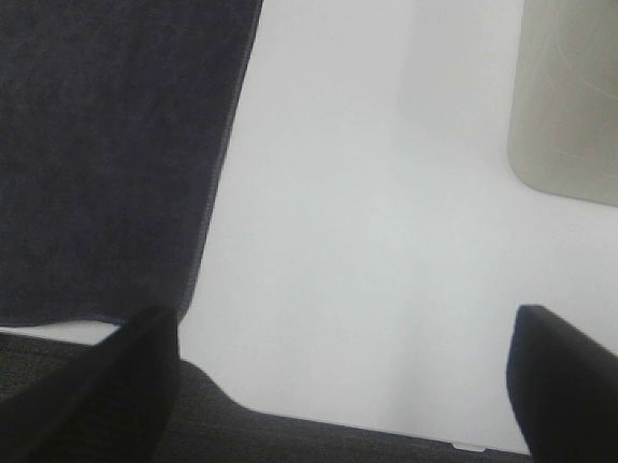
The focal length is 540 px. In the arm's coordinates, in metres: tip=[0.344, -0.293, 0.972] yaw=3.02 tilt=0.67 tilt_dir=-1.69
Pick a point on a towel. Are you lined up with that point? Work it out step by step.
Towel: at (106, 149)
Going straight down, the gripper lands at: (333, 364)
Gap right in the image ≈ -0.170 m
Gap up in the image ≈ 0.153 m
Image right, in the arm's axes = (cos(yaw), sin(yaw)) = (cos(3.02), sin(3.02)) = (-0.993, 0.121)
Image up, in the arm's axes = (-sin(yaw), cos(yaw)) = (-0.121, -0.993)
Move = gap right · image right + gap up · image up = -0.170 · (-0.993, 0.121) + 0.153 · (-0.121, -0.993) = (0.150, -0.172) m
Target = tip + move = (0.344, -0.293) + (0.150, -0.172) = (0.494, -0.465) m
Distance to move = √(0.150² + (-0.172)²) = 0.228 m
Lined up (within 0.02 m)? 0.228 ≥ 0.02, so no
